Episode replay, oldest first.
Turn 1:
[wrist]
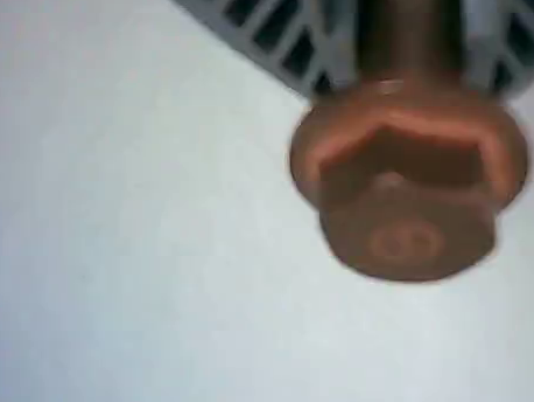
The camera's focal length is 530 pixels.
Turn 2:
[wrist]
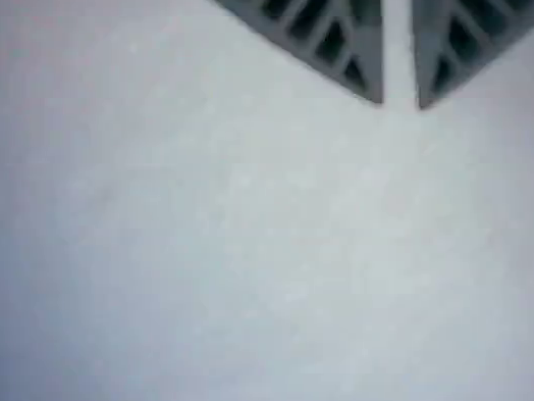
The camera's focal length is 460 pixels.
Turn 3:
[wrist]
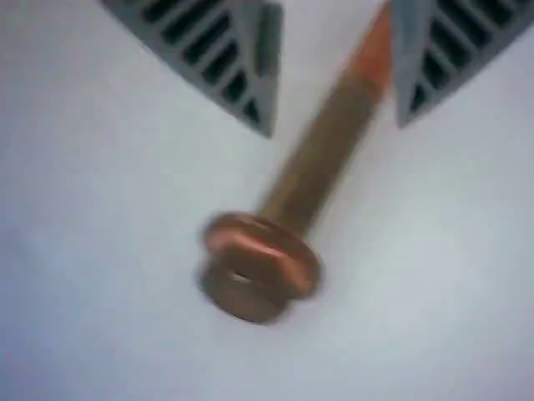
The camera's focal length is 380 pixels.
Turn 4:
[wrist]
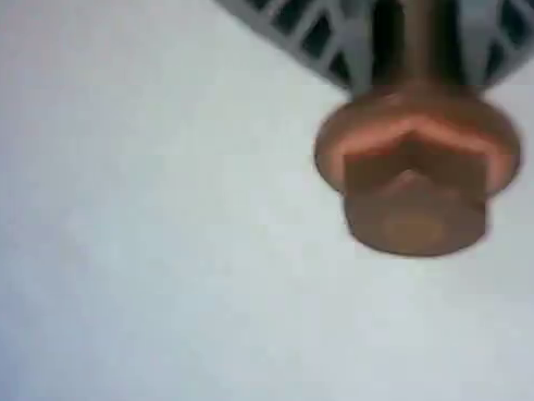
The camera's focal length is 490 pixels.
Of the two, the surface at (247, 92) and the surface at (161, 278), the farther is the surface at (161, 278).
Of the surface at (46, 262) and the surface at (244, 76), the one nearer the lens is the surface at (244, 76).
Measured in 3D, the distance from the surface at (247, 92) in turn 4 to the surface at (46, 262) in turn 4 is 4 inches.
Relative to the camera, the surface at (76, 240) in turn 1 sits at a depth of 9 inches.
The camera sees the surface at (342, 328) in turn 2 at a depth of 6 inches.
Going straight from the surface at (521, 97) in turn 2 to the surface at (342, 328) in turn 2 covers 5 inches.
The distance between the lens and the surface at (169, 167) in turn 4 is 6 inches.
